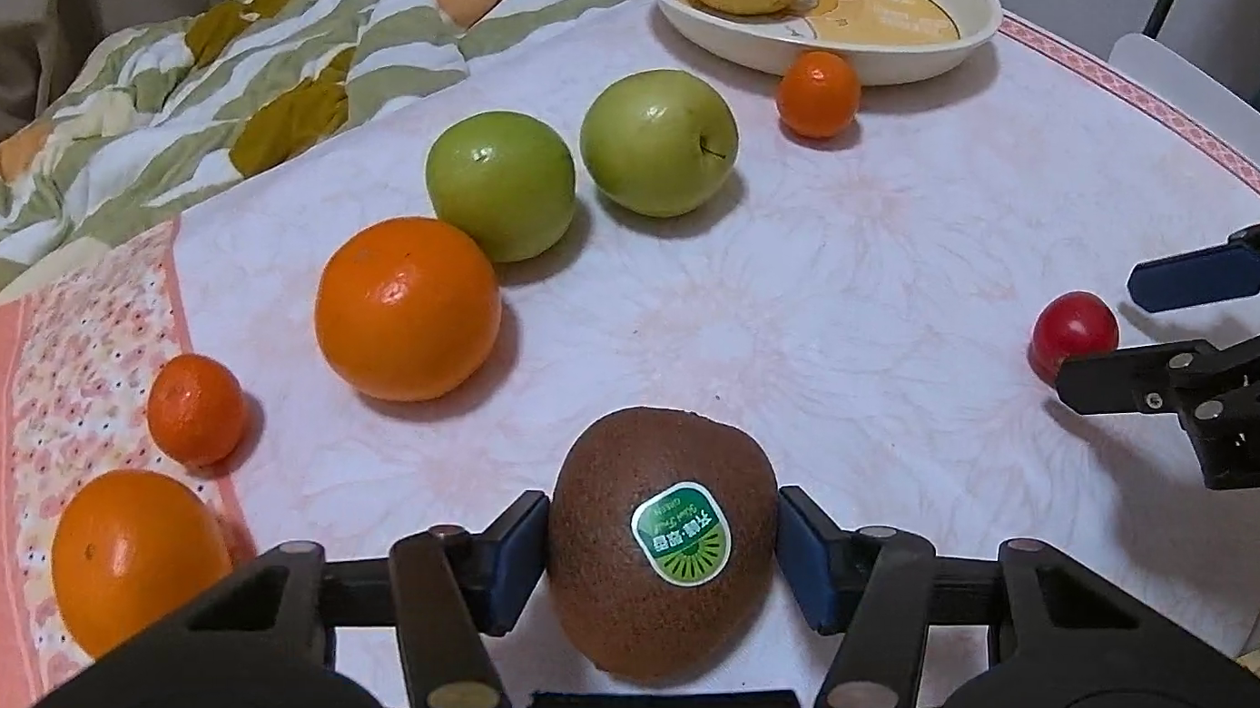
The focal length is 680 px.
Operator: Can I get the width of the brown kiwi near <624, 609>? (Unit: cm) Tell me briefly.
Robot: The brown kiwi near <624, 609>: about 4.8 cm.
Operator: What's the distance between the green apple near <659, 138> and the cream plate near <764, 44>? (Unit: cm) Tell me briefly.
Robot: Somewhere around 9.8 cm.
